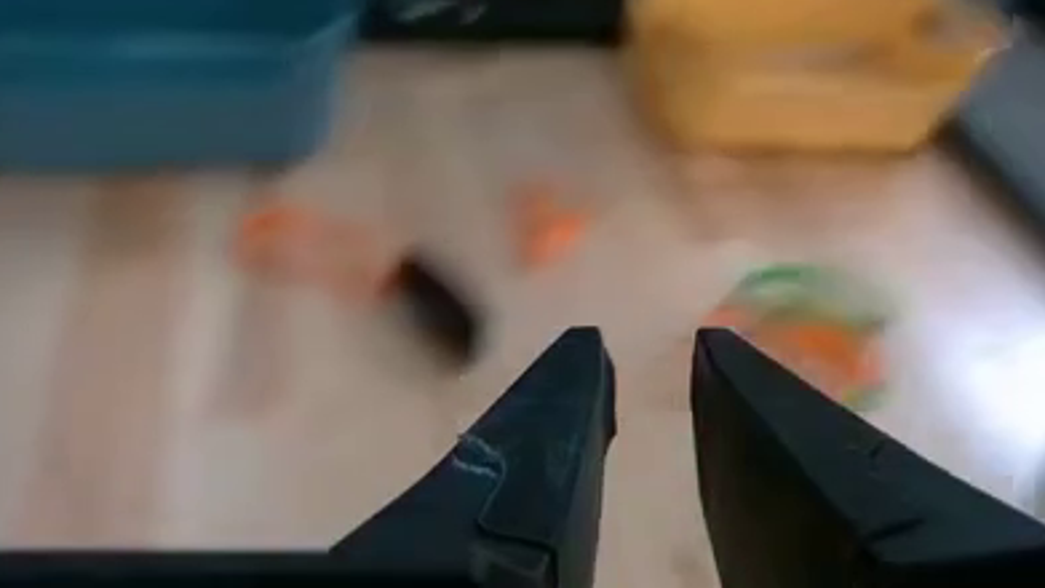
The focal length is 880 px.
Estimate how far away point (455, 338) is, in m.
0.355
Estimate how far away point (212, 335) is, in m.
0.343
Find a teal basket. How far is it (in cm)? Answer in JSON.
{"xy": [113, 38], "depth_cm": 48.4}
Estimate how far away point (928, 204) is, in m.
0.505
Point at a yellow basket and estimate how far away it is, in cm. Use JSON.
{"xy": [808, 46], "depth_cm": 60.7}
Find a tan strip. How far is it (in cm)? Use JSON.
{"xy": [94, 487], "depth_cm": 28.5}
